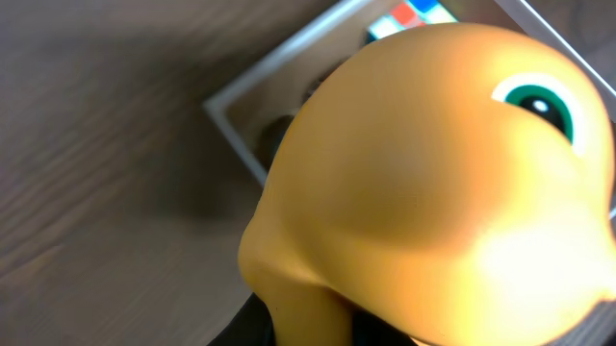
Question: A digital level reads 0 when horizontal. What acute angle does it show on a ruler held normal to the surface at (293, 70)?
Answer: 88°

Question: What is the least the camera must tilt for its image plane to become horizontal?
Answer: 9°

